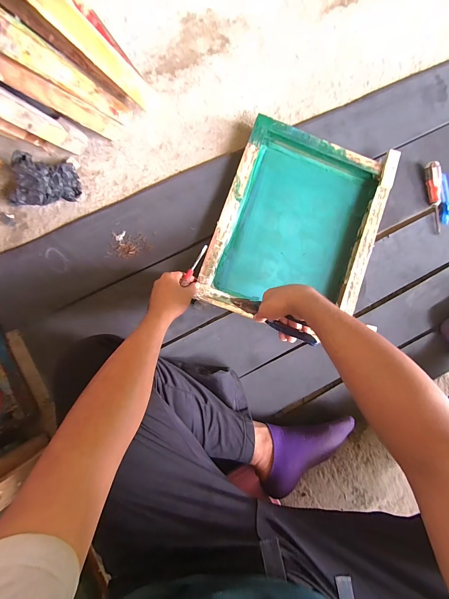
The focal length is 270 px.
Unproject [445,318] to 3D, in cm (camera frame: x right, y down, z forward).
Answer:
(53.0, 4.6, 64.4)

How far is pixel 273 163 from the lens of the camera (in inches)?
25.95

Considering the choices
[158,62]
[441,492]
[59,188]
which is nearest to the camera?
[441,492]

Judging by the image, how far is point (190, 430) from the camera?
0.498m

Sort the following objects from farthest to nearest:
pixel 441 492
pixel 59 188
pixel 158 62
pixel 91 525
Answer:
pixel 158 62 > pixel 59 188 > pixel 91 525 > pixel 441 492

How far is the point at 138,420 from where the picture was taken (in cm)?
39.3

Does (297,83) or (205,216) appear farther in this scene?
(297,83)

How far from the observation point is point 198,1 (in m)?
0.690

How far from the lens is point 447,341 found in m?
0.640

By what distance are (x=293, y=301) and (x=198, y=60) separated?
683mm

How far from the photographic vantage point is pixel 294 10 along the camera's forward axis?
713 mm

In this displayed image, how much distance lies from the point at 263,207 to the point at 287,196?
0.070 metres

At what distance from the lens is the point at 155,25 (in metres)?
0.668

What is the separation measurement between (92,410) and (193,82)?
0.764 metres

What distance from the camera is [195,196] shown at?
2.051 feet

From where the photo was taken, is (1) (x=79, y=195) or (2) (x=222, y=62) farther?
(2) (x=222, y=62)

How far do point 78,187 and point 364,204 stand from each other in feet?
2.188

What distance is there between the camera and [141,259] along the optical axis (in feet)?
2.017

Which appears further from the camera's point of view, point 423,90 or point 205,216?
point 423,90

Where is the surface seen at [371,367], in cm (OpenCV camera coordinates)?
(16.8, 7.7, 30.6)

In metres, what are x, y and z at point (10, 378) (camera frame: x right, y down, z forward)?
(-0.430, 0.159, 0.539)

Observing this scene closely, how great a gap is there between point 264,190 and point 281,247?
14.4 centimetres

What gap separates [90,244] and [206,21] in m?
0.646
